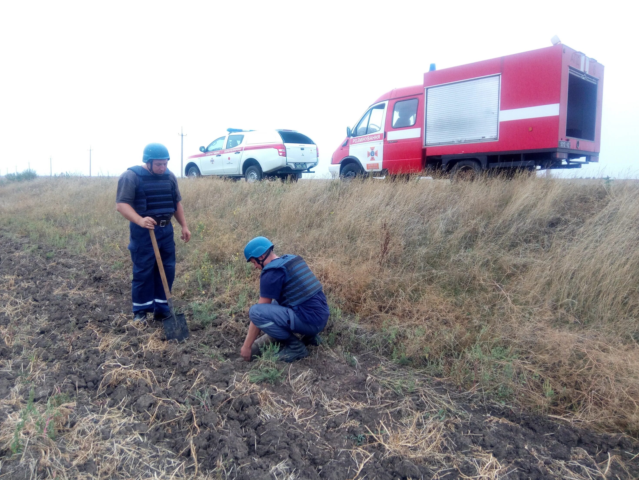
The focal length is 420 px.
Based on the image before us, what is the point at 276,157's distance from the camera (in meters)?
10.9

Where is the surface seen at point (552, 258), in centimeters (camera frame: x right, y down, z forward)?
(269, 22, 488)

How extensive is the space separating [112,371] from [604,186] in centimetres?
728

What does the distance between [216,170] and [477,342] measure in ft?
33.9

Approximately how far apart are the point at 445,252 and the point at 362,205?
1.90 m

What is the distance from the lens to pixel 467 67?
8043 millimetres

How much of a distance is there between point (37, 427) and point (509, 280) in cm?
443

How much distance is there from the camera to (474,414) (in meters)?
2.99

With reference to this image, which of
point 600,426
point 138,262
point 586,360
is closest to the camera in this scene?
point 600,426

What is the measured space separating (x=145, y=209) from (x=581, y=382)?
4.11m

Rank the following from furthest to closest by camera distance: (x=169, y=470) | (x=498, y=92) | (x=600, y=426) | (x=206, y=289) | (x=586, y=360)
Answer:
(x=498, y=92), (x=206, y=289), (x=586, y=360), (x=600, y=426), (x=169, y=470)

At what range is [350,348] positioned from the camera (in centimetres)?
394

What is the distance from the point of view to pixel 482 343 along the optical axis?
3784 mm

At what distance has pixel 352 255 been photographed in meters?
5.65

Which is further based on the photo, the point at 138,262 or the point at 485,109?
the point at 485,109

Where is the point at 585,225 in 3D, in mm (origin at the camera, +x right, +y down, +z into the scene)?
(3394, -178, 5385)

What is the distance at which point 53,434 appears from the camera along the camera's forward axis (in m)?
2.45

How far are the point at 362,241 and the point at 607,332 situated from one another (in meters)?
2.98

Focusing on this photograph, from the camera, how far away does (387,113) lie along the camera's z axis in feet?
30.4

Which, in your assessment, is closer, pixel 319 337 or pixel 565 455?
pixel 565 455

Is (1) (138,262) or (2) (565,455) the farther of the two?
(1) (138,262)

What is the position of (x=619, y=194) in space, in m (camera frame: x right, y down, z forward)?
(4.37, -0.66, 6.15)

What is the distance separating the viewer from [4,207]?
12449 mm
